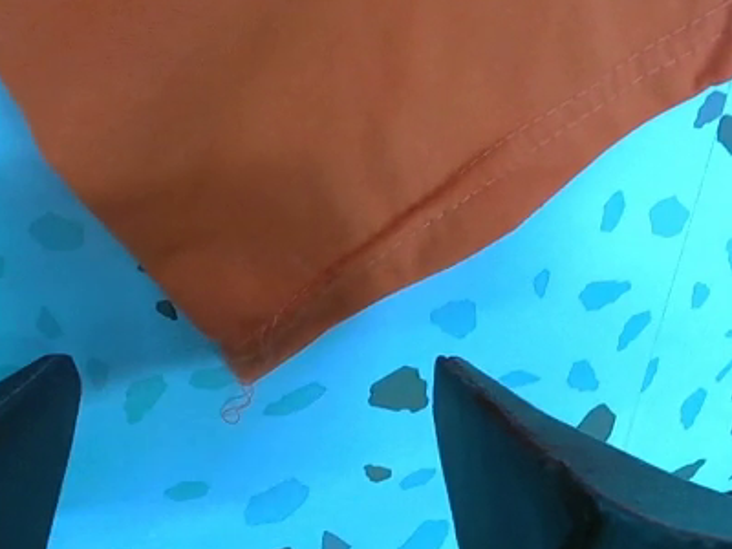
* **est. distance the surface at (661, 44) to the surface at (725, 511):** 12.9 cm.
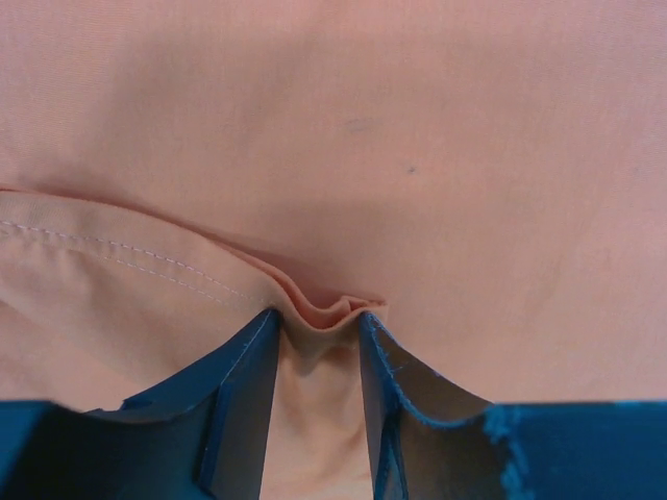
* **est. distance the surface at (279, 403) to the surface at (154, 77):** 12.5 cm.
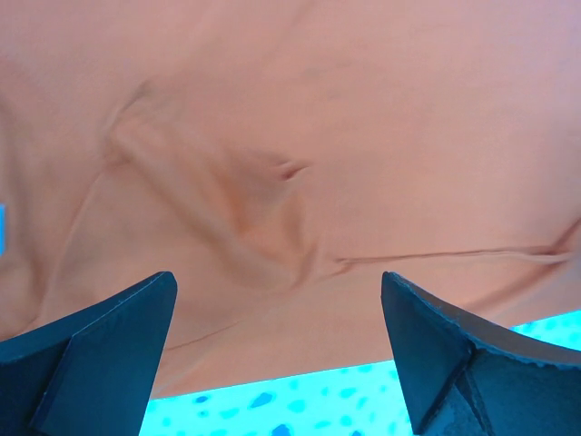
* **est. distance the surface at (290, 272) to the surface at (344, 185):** 7.6 cm.
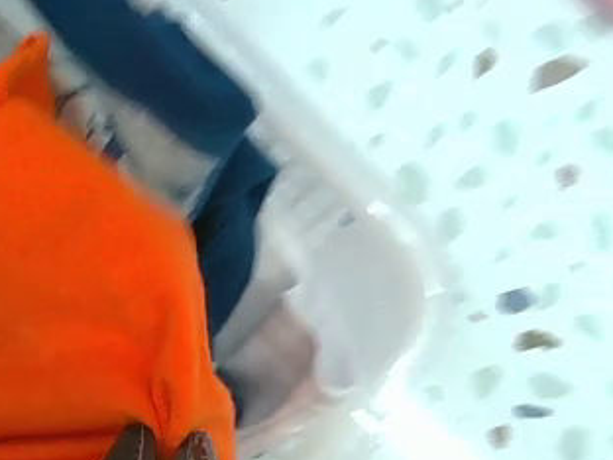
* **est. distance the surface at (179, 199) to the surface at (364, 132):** 16.1 cm.
